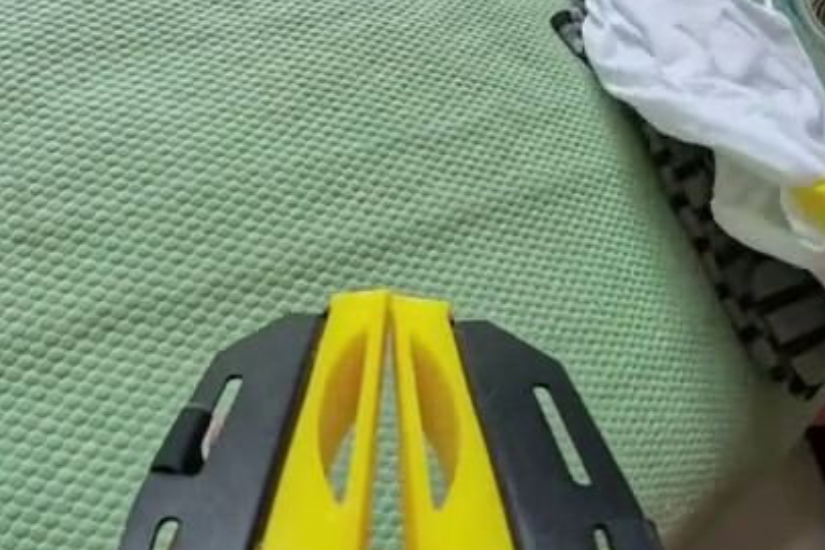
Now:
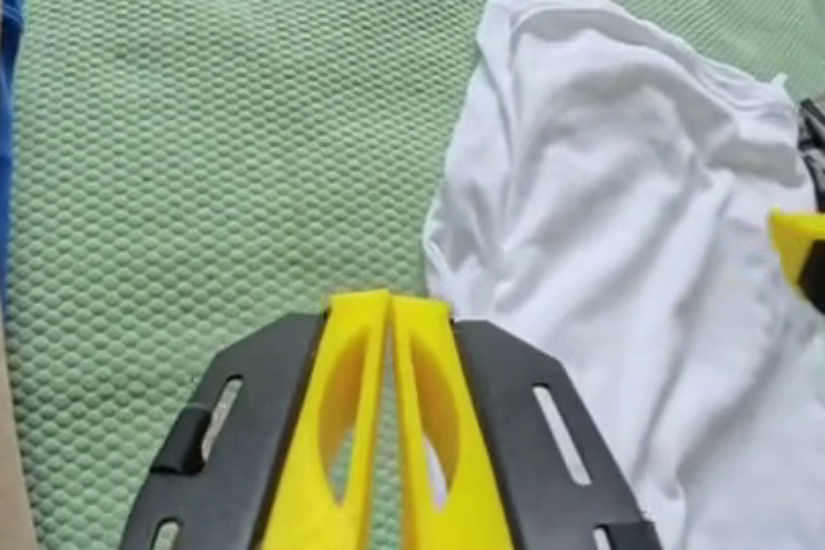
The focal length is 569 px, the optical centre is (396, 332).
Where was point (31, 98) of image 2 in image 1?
out of view
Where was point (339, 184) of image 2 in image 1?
[58, 152]
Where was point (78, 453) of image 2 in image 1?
out of view
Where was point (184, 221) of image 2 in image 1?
out of view
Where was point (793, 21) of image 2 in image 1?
out of view
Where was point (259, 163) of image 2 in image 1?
out of view
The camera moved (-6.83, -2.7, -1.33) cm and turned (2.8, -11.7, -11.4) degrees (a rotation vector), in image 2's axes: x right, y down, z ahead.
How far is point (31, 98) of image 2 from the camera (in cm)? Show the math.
Match in image 1: out of view, so can't triangulate
Estimated depth ≈ 26.3 cm
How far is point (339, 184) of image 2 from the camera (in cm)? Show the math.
Match in image 1: (58, 152)
Lens distortion: too large to triangulate
Estimated depth ≈ 30.6 cm
